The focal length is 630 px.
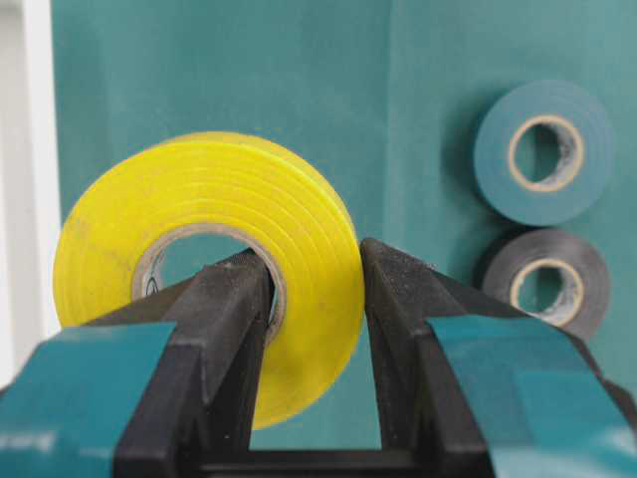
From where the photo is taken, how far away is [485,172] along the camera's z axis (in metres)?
0.32

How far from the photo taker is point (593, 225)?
33.8cm

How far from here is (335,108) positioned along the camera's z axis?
325 mm

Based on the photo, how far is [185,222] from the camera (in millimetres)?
120

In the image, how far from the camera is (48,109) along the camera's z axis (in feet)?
0.91

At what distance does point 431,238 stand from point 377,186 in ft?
0.13

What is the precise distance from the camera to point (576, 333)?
97mm

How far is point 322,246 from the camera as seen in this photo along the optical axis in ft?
0.40

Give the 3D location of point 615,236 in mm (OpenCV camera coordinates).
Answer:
(165, 1, 340)

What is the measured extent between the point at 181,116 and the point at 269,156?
0.22 m

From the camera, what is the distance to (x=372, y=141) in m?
0.33

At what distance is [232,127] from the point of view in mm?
325

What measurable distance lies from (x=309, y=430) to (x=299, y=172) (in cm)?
26.3

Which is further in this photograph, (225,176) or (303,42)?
(303,42)

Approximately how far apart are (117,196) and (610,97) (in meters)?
0.29

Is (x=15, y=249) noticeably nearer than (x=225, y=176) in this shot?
No

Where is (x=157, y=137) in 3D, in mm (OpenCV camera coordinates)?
(-77, -49, 324)

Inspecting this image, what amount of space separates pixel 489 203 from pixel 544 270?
5.1cm

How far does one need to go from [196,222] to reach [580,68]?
27.5 centimetres

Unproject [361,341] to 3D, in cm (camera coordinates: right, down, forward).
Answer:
(2.9, 5.8, 34.3)
